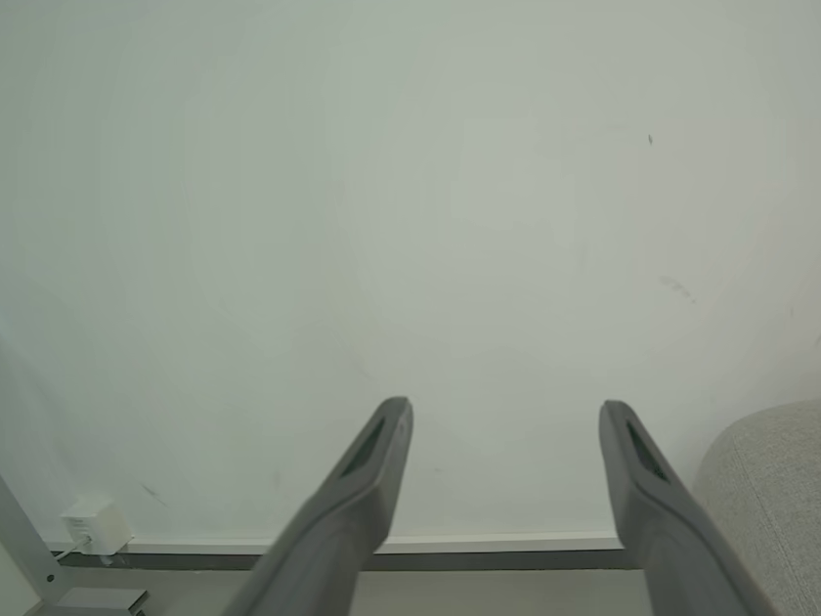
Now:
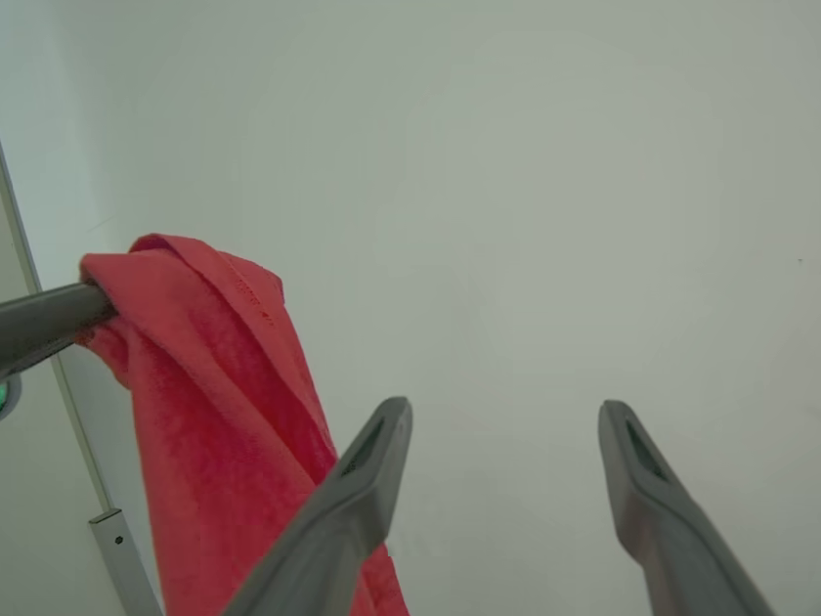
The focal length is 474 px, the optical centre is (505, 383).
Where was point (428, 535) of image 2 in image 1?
[318, 432]
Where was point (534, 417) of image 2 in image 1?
[412, 306]
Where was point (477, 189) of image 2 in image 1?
[334, 60]
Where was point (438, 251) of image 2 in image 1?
[297, 131]
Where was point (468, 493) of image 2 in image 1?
[354, 387]
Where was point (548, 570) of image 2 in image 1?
[437, 453]
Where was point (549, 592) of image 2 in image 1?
[440, 473]
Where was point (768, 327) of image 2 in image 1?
[622, 209]
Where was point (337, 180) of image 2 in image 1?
[175, 47]
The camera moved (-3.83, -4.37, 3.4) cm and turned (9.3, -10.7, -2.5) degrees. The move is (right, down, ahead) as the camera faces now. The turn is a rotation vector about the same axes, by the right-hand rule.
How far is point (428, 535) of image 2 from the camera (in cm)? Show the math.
In image 1: (318, 432)
Lens distortion: small
Without the rotation = (318, 432) rotated by (-9.3, 10.7, 2.5) degrees = (407, 501)
Parallax in y = 501 - 535 = -34 px
Pixels from centre = 501 - 383 = 118 px
Depth = (focal length * move down - pixels from centre * move ahead) / parallax = (474 * (-4.37) - 118 * 3.4) / (-34) = (-2071.38 - 401.2) / (-34) = -2472.58 / (-34) = 72.7 cm
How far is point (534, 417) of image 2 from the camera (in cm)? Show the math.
In image 1: (412, 306)
Lens distortion: small
Without the rotation = (412, 306) rotated by (-9.3, 10.7, 2.5) degrees = (504, 383)
Parallax in y = 383 - 417 = -34 px
Pixels from centre = 383 - 383 = 0 px
Depth = (focal length * move down - pixels from centre * move ahead) / parallax = (474 * (-4.37) - 0 * 3.4) / (-34) = (-2071.38 - 0) / (-34) = -2071.38 / (-34) = 60.9 cm
